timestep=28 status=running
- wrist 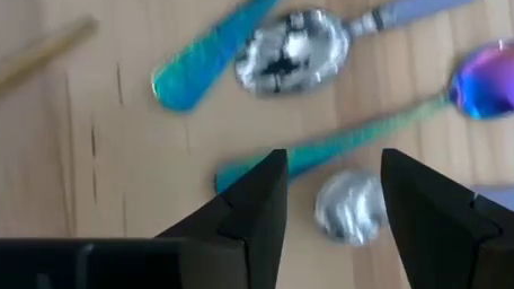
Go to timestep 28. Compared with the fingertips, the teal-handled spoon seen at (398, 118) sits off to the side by 4 centimetres right.
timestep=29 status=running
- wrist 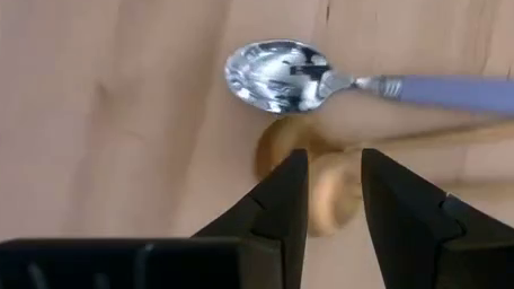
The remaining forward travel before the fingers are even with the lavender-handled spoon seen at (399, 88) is 7 centimetres.
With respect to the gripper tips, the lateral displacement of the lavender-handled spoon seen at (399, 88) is 3 centimetres right.
